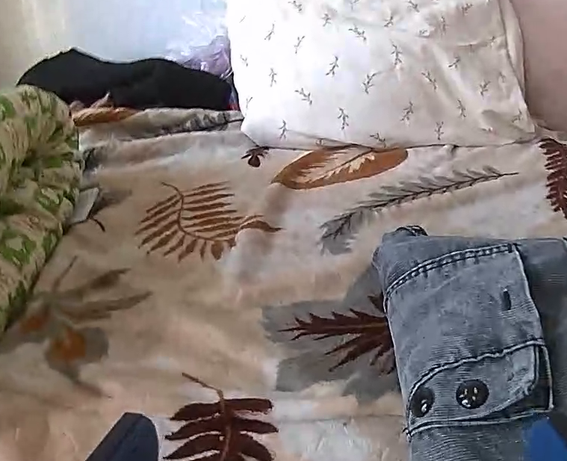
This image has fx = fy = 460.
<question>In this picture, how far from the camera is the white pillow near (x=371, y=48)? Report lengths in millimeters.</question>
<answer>About 501 mm.</answer>
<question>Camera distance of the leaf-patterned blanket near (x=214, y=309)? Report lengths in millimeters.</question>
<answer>That's 320 mm.</answer>
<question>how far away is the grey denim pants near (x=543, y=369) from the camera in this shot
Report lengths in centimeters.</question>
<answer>16.8 cm.</answer>
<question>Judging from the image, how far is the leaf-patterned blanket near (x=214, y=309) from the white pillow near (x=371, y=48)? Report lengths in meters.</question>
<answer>About 0.356 m apart.</answer>
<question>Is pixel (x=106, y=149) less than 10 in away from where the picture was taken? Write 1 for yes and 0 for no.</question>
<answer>0</answer>
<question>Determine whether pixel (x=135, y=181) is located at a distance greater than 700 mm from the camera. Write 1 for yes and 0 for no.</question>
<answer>0</answer>
